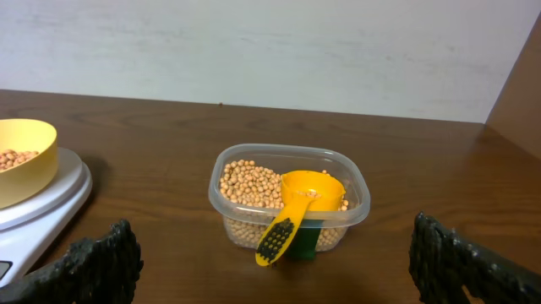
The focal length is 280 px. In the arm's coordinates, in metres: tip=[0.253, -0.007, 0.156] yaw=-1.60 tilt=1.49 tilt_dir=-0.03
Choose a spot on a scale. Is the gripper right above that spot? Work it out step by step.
Scale: at (35, 219)
Where the gripper would land: below the image
Offset right in the image ≈ -0.220 m
Offset up in the image ≈ 0.131 m
Image right, in the arm's axes = (cos(yaw), sin(yaw)) = (cos(-1.60), sin(-1.60)) = (-0.029, -1.000)
Image up, in the arm's axes = (-sin(yaw), cos(yaw)) = (1.000, -0.029)
Move = offset right * image right + offset up * image up = -0.220 * (-0.029, -1.000) + 0.131 * (1.000, -0.029) = (0.137, 0.216) m
Goal = tip + move = (0.253, -0.007) + (0.137, 0.216) = (0.390, 0.209) m
Length of the move = sqrt(0.137^2 + 0.216^2) = 0.256 m
Lined up (within 0.02 m)? 0.256 >= 0.02, so no
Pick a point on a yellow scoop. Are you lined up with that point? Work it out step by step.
Yellow scoop: at (313, 190)
Where the gripper would land: below the image
Offset right in the image ≈ 0.057 m
Offset up in the image ≈ 0.182 m
Image right, in the arm's axes = (cos(yaw), sin(yaw)) = (cos(-1.60), sin(-1.60)) = (-0.029, -1.000)
Image up, in the arm's axes = (-sin(yaw), cos(yaw)) = (1.000, -0.029)
Move = offset right * image right + offset up * image up = 0.057 * (-0.029, -1.000) + 0.182 * (1.000, -0.029) = (0.180, -0.062) m
Goal = tip + move = (0.253, -0.007) + (0.180, -0.062) = (0.433, -0.069) m
Length of the move = sqrt(0.180^2 + (-0.062)^2) = 0.190 m
Lined up (within 0.02 m)? 0.190 >= 0.02, so no
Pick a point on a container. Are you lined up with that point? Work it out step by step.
Container: at (286, 159)
Where the gripper would land: below the image
Offset right in the image ≈ 0.027 m
Offset up in the image ≈ 0.218 m
Image right, in the arm's axes = (cos(yaw), sin(yaw)) = (cos(-1.60), sin(-1.60)) = (-0.029, -1.000)
Image up, in the arm's axes = (-sin(yaw), cos(yaw)) = (1.000, -0.029)
Move = offset right * image right + offset up * image up = 0.027 * (-0.029, -1.000) + 0.218 * (1.000, -0.029) = (0.217, -0.033) m
Goal = tip + move = (0.253, -0.007) + (0.217, -0.033) = (0.470, -0.040) m
Length of the move = sqrt(0.217^2 + (-0.033)^2) = 0.219 m
Lined up (within 0.02 m)? 0.219 >= 0.02, so no
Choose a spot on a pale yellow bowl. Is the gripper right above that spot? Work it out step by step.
Pale yellow bowl: at (27, 134)
Where the gripper would land: below the image
Offset right in the image ≈ -0.270 m
Offset up in the image ≈ 0.209 m
Image right, in the arm's axes = (cos(yaw), sin(yaw)) = (cos(-1.60), sin(-1.60)) = (-0.029, -1.000)
Image up, in the arm's axes = (-sin(yaw), cos(yaw)) = (1.000, -0.029)
Move = offset right * image right + offset up * image up = -0.270 * (-0.029, -1.000) + 0.209 * (1.000, -0.029) = (0.217, 0.264) m
Goal = tip + move = (0.253, -0.007) + (0.217, 0.264) = (0.470, 0.257) m
Length of the move = sqrt(0.217^2 + 0.264^2) = 0.342 m
Lined up (within 0.02 m)? 0.342 >= 0.02, so no
